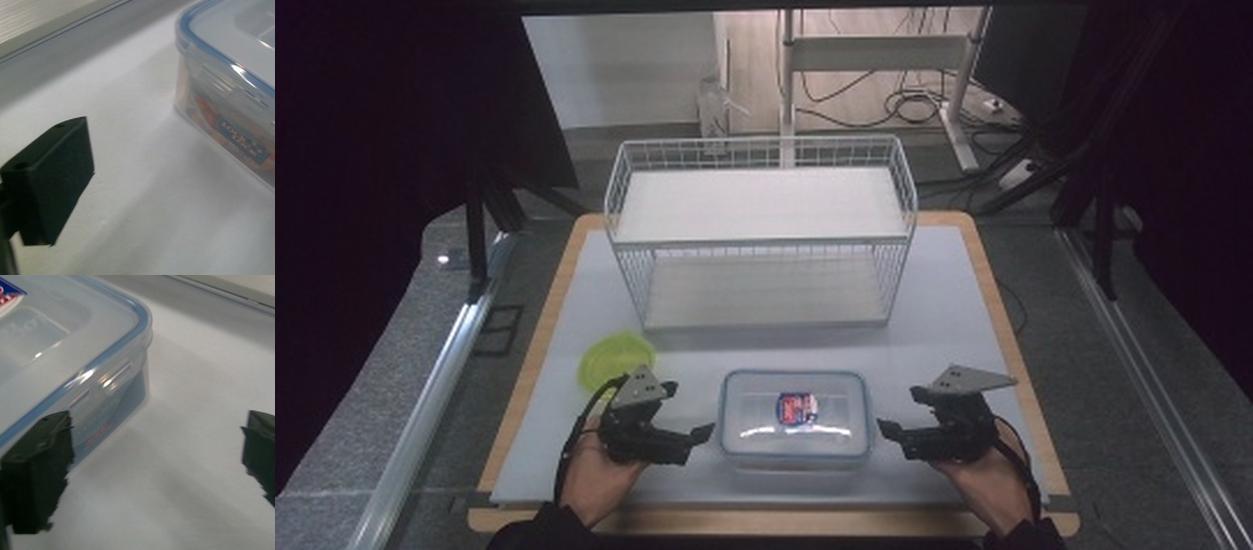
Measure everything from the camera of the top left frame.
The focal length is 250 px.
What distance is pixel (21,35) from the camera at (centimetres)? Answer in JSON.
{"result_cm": 20.4}
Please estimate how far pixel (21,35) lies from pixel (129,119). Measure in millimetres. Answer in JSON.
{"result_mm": 108}
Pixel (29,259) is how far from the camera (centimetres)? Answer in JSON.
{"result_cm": 13.2}
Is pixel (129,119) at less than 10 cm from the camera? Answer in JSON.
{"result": false}
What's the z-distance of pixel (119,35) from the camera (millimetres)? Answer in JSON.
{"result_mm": 225}
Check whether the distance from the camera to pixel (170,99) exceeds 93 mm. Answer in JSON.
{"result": true}
